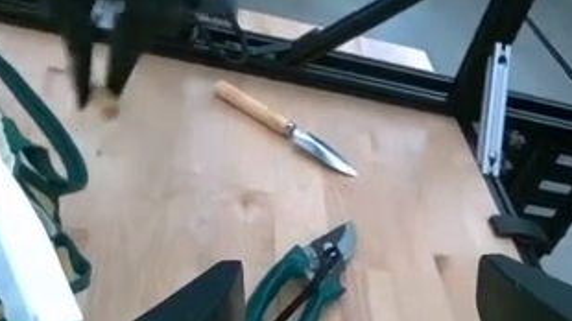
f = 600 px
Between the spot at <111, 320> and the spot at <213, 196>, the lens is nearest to the spot at <111, 320>.
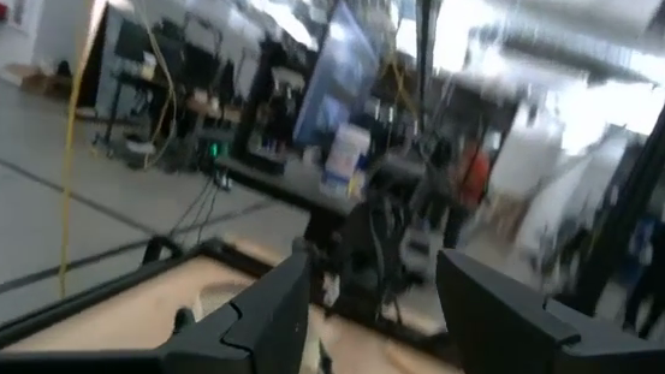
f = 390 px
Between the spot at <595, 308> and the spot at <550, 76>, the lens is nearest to the spot at <595, 308>.
